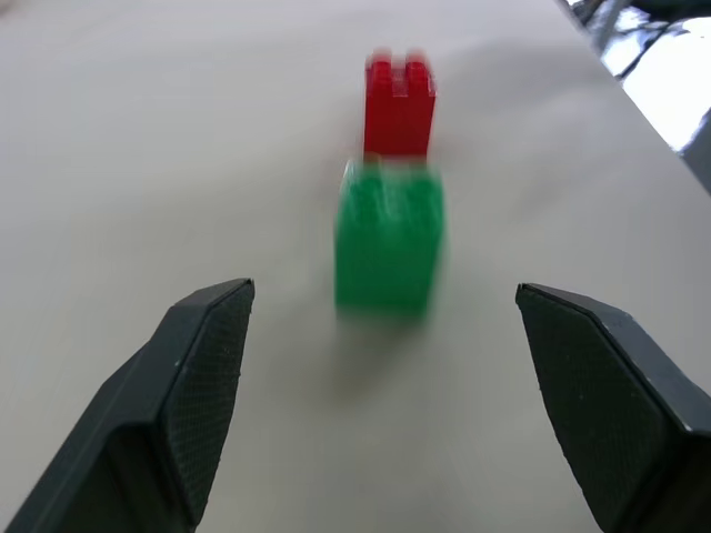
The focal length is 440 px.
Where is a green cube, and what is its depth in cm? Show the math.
Position in the image: (390, 250)
Edges: (336, 235), (441, 240)
Size in pixels = sqrt((441 - 336)^2 + (240 - 235)^2) = 105 px
True size ≈ 3.3 cm
Distance from the camera = focal length * true size / size in pixels = 440 * 3.3 / 105 = 13.8 cm
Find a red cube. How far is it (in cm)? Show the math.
Position in the image: (399, 108)
Edges: (364, 105), (433, 107)
Size in pixels = sqrt((433 - 364)^2 + (107 - 105)^2) = 69 px
True size ≈ 3.3 cm
Distance from the camera = focal length * true size / size in pixels = 440 * 3.3 / 69 = 21.0 cm
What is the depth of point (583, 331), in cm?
7.5
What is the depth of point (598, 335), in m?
0.07
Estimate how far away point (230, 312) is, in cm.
8.4
